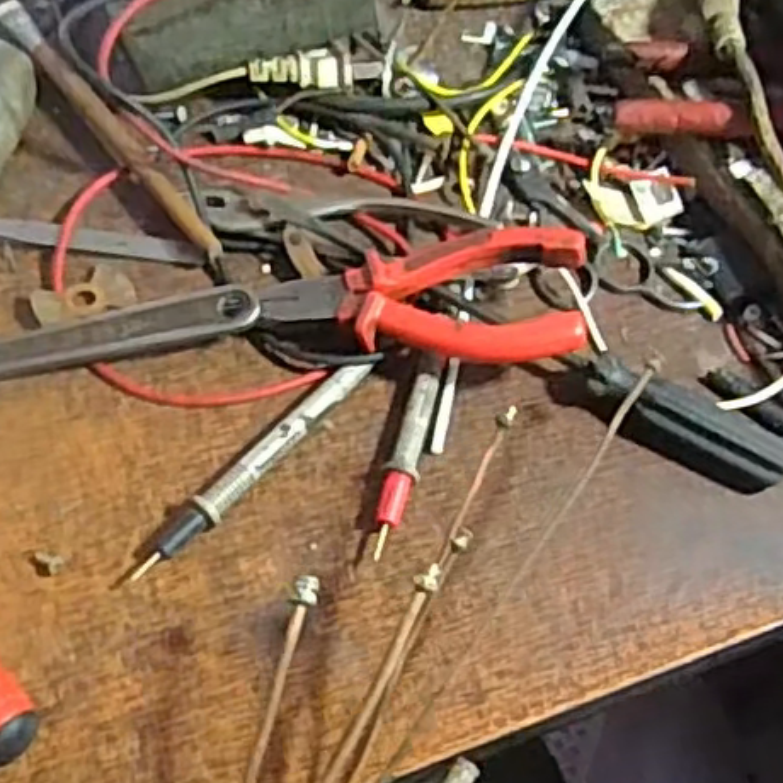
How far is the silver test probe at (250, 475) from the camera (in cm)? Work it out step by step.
Edges: (122, 581), (369, 363)
True size ≈ 11.5 cm
Apparent size = √((369 - 122)² + (581 - 363)²) = 329 px
Focal length ≈ 1020 px
Depth = focal length × true size / apparent size = 1020 × 11.5 / 329 = 35.7 cm
